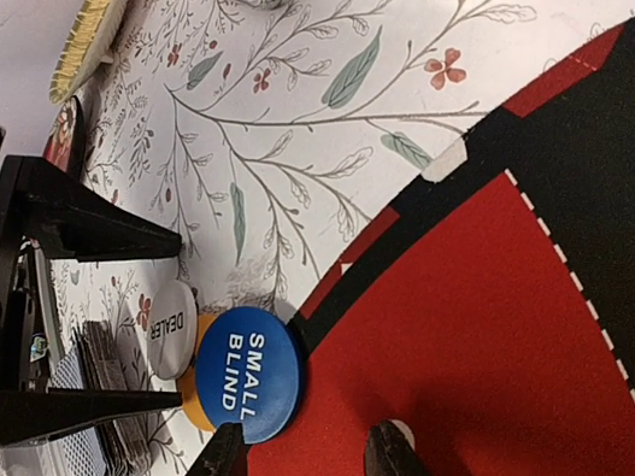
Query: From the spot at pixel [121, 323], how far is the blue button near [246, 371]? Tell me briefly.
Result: Estimated: 0.129 m.
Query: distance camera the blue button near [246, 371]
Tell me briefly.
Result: About 0.132 m from the camera.
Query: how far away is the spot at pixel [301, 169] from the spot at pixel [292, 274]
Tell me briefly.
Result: roughly 0.037 m
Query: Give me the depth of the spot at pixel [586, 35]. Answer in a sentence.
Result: The depth is 0.085 m.
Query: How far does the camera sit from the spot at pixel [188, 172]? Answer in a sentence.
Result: It's 0.196 m away.
